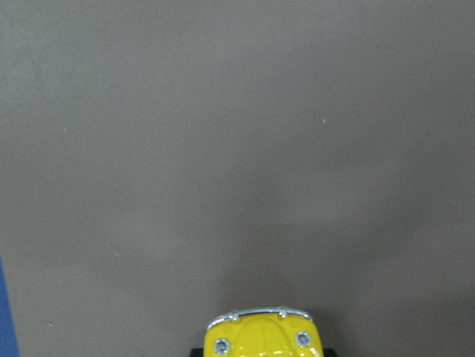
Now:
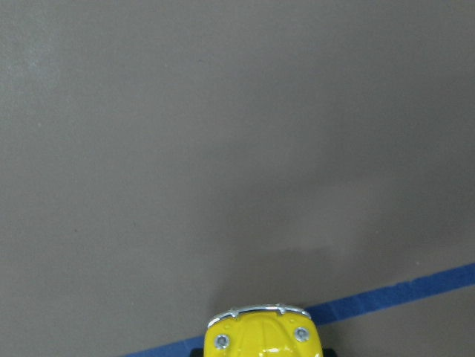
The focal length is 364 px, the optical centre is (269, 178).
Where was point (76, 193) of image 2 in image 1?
[147, 326]
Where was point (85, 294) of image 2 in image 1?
out of view
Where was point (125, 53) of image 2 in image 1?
[203, 201]
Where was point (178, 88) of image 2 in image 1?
[252, 237]
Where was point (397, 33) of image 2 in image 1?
[462, 203]
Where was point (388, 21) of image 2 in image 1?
[455, 192]
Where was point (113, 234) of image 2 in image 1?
out of view
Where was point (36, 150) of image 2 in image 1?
[111, 283]
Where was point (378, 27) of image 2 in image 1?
[445, 197]
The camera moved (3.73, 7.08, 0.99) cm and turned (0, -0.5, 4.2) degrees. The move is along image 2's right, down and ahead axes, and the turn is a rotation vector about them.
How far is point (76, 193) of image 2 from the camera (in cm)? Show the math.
Same point in image 1: (147, 326)
Lens distortion: small
With the camera's turn undone = (147, 326) rotated by (0, 0.5, -4.2) degrees = (162, 334)
Disparity in y = 334 - 193 = 141 px
Pixels from centre = 334 - 178 = 156 px
Depth = (focal length * move down - pixels from centre * move ahead) / disparity = (364 * 7.08 - 156 * 0.99) / 141 = (2577.12 - 154.44) / 141 = 2422.68 / 141 = 17.2 cm
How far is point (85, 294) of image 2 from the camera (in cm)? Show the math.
Same point in image 1: out of view, so can't triangulate
Estimated depth: about 17.2 cm
